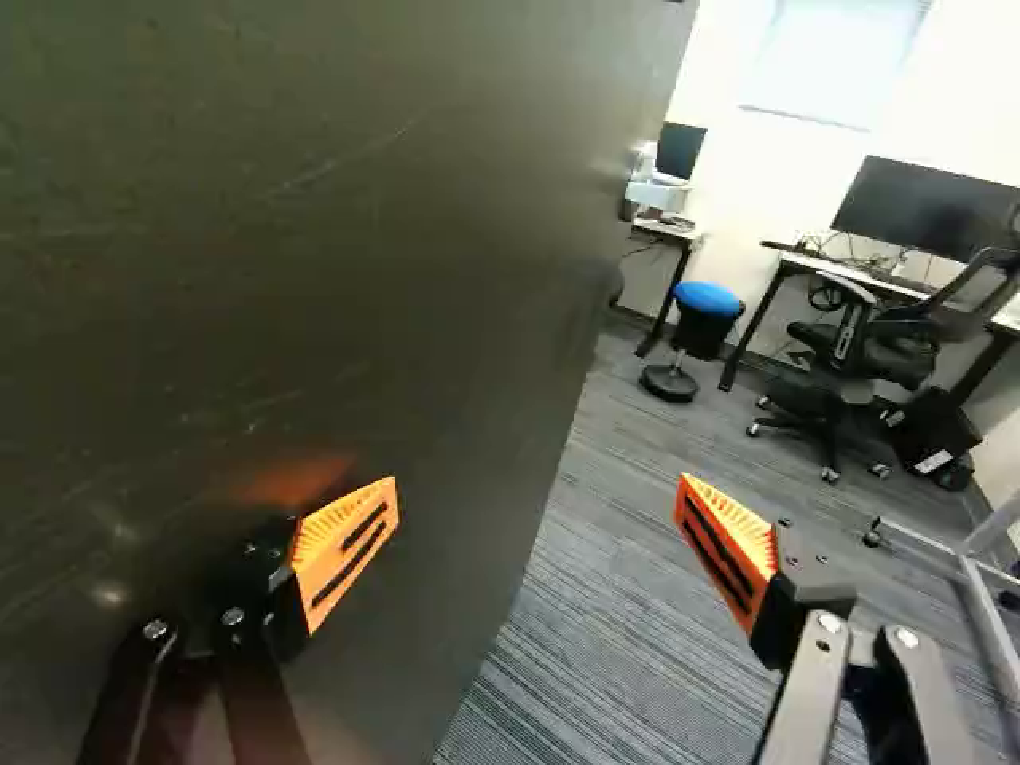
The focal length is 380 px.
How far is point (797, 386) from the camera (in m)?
2.28
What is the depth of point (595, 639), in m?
0.96
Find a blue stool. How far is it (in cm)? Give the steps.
Position in the image: (710, 309)
Endpoints: (654, 394), (717, 285)
Apparent size = √((717 − 654)² + (394 − 285)²) = 126 px
Actual size ≈ 61.5 cm
Depth = focal length × actual size ÷ apparent size = 380 × 61.5 ÷ 126 = 185.5 cm
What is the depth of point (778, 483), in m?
1.63
